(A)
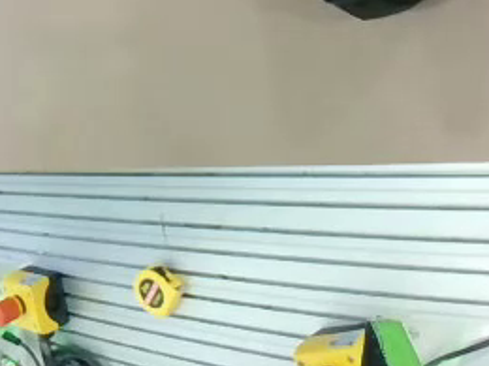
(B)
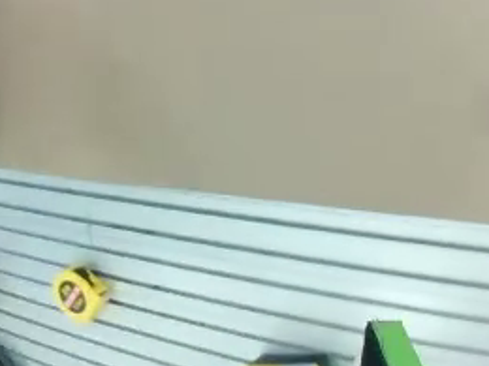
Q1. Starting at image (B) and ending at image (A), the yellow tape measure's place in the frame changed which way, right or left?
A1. Right.

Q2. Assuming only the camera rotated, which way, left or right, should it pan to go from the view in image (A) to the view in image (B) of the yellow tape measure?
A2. Right.

